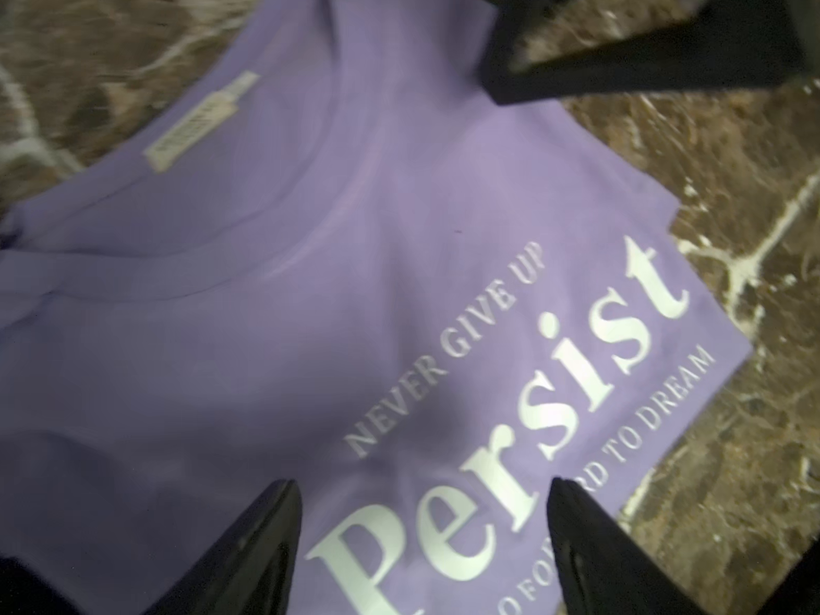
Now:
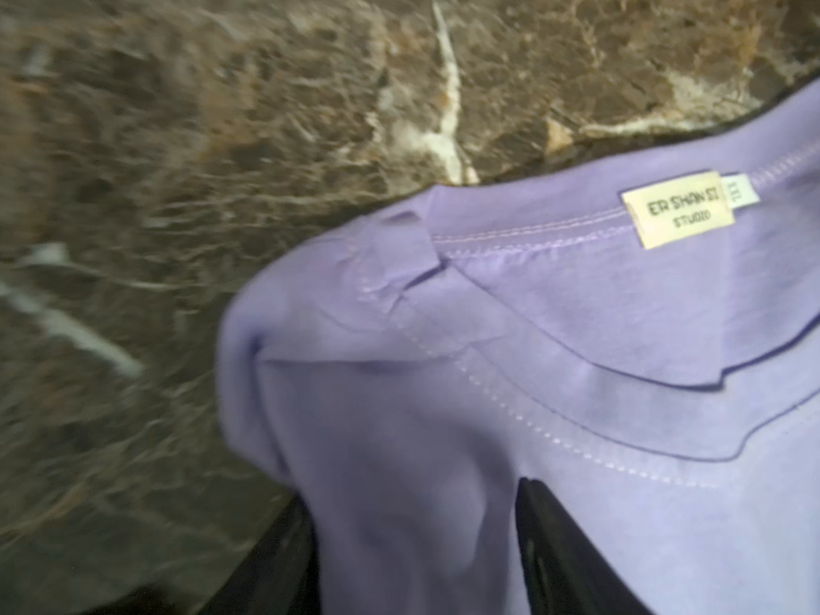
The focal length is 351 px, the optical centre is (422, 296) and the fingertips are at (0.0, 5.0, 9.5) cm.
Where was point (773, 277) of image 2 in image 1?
[285, 118]
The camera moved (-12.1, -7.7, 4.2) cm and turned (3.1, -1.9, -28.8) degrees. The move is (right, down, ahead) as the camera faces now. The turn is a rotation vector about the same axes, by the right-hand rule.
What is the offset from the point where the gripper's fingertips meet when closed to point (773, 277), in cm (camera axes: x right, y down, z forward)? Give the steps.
Same point in image 1: (285, 118)
Lens distortion: small
With the camera's turn undone = (285, 118) rotated by (-3.1, 1.9, 28.8) degrees = (395, 103)
Disparity in x = 395 - 773 = -378 px
Pixels from centre = 395 - 422 = -27 px
Depth = (focal length * move right - pixels from centre * move ahead) / disparity = (351 * (-12.1) - (-27) * 4.2) / (-378) = (-4247.1 - (-113.4)) / (-378) = -4133.7 / (-378) = 10.9 cm
Right of the camera = (x - centre x) * depth / focal length = (773 - 422) * 10.9 / 351 = 10.9 cm
Down from the camera = (y - centre y) * depth / focal length = (277 - 296) * 10.9 / 351 = -0.6 cm
Offset = (right, down, depth) - fingertips = (10.9, -0.6, 10.9) - (0.0, 5.0, 9.5) = (10.9, -5.6, 1.4) cm
If I closed now, would that point be between the fingertips? no
